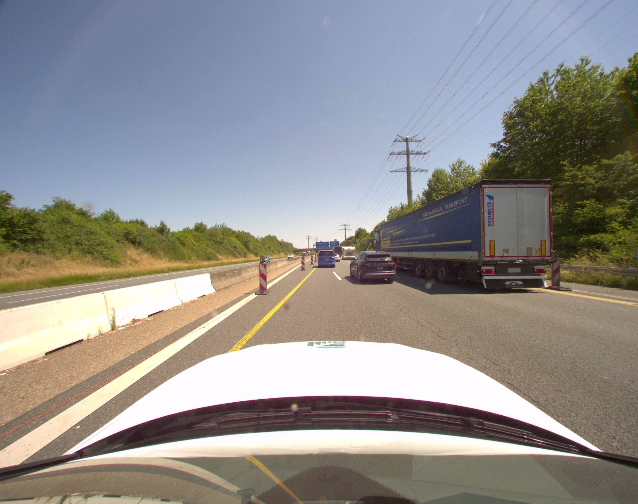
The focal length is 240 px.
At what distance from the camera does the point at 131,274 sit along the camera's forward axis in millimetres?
27158

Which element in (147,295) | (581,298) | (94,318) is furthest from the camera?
(581,298)

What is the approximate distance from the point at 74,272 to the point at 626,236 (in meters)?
38.5

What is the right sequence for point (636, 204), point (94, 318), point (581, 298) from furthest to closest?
1. point (636, 204)
2. point (581, 298)
3. point (94, 318)

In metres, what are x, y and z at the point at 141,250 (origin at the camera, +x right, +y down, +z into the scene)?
(-29.37, 0.05, 38.63)

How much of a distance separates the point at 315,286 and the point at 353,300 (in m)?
3.54

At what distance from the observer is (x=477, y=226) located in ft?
28.7

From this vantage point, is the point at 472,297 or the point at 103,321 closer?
the point at 103,321

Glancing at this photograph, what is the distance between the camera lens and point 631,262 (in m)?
10.6

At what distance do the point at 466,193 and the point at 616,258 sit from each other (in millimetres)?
8136

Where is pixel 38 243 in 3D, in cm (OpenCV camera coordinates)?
(-2918, -76, 2439)

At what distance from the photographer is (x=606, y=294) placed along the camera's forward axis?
7.86 m

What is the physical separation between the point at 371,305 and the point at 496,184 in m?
5.97

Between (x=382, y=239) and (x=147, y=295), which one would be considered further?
(x=382, y=239)

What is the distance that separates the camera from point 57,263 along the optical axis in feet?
81.4

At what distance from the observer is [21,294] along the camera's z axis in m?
14.6

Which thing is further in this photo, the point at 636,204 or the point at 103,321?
the point at 636,204

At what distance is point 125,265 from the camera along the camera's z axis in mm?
31235

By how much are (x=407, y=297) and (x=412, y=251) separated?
7.31 m

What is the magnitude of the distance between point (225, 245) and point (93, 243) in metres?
41.4

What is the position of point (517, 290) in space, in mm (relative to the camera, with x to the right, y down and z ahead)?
(7351, 1485, 9073)

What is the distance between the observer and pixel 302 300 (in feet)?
25.5

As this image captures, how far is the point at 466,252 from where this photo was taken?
9.42 m
